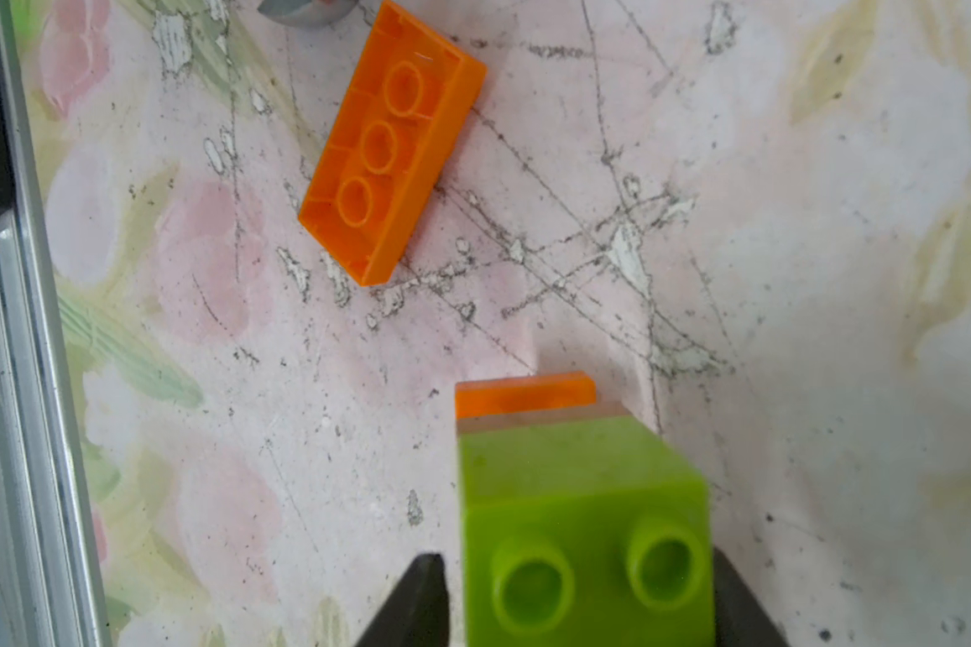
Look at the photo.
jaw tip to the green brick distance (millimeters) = 29
